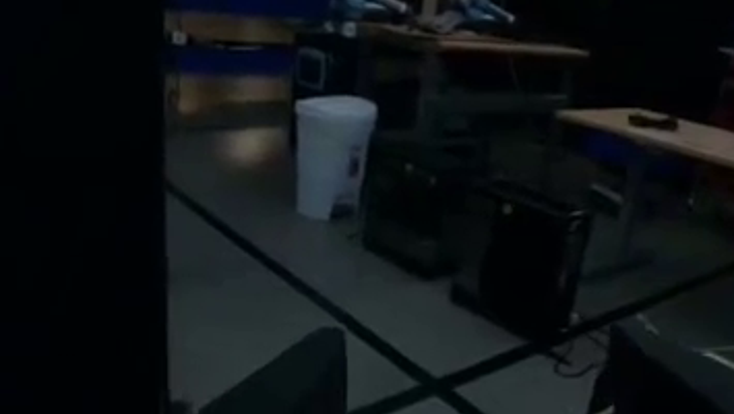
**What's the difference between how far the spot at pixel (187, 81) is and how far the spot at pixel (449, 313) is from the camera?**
It's 6.7 feet farther away.

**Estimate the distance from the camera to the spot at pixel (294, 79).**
I'd estimate 13.8 feet.

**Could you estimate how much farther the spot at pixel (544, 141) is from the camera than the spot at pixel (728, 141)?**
Depth difference is 2.8 feet.

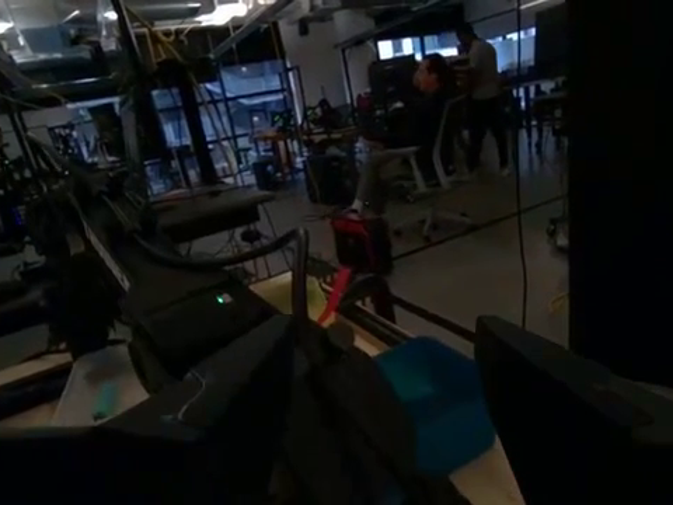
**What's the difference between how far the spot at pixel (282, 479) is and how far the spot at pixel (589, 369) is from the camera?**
It's 0.3 feet farther away.

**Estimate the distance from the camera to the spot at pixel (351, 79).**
I'd estimate 17.1 feet.

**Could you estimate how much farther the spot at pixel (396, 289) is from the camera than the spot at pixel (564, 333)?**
Depth difference is 2.5 feet.

